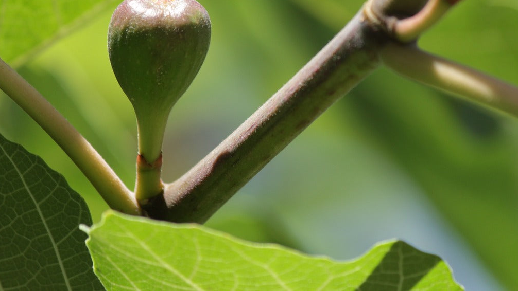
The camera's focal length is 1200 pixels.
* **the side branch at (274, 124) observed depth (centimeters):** 21.6
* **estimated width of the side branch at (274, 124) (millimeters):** 8
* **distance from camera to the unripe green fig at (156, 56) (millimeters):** 205
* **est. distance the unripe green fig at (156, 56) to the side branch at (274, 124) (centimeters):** 2.6
